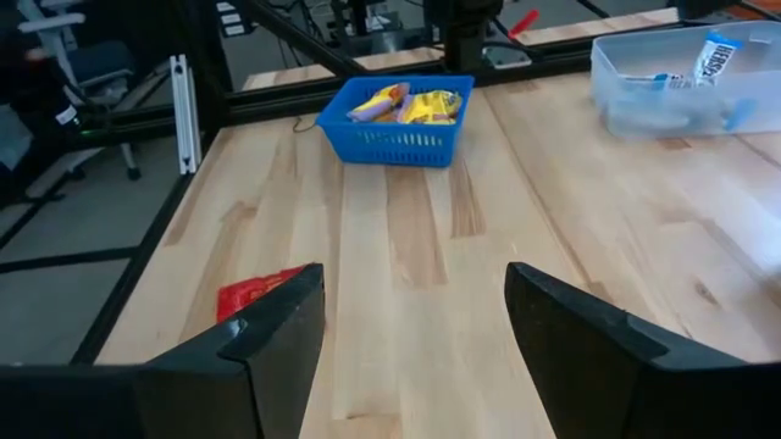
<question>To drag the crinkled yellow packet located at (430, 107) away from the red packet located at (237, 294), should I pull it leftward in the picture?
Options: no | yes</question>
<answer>no</answer>
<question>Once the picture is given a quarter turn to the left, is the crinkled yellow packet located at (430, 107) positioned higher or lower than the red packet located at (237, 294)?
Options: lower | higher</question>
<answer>higher</answer>
